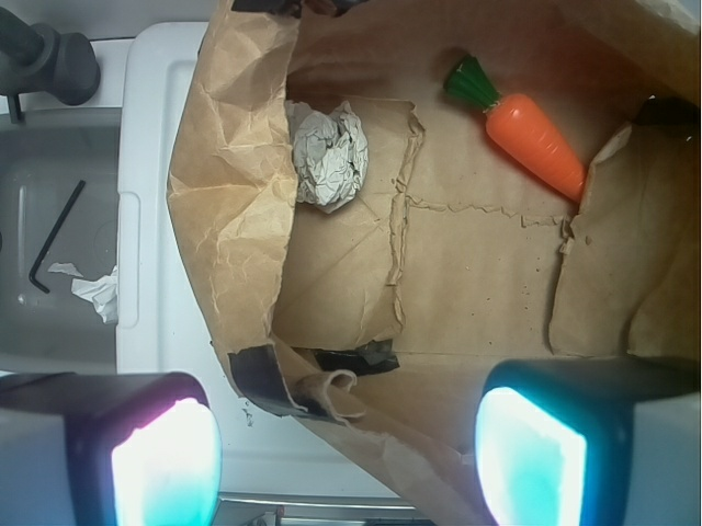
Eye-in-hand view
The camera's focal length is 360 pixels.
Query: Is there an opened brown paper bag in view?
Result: yes
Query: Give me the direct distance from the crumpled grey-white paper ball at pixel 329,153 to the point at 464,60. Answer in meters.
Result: 0.090 m
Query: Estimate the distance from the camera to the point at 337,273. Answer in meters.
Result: 0.220 m
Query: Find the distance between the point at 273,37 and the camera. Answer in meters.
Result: 0.104 m
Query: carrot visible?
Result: yes
